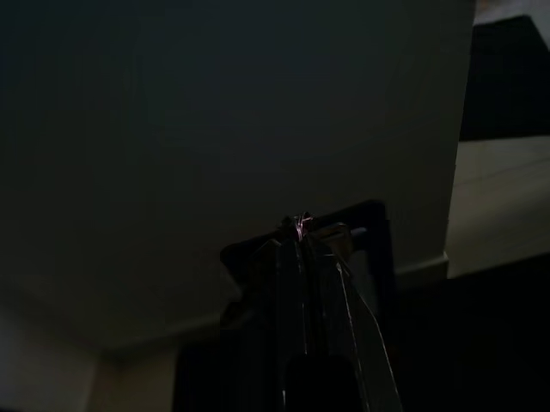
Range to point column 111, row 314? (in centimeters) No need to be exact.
79 cm.

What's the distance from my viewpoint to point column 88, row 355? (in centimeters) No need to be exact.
88 cm.

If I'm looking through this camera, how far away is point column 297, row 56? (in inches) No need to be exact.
16 in.

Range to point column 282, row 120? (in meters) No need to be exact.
0.48 m.

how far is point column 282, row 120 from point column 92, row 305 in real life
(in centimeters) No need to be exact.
61 cm.

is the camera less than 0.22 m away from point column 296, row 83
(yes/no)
No.

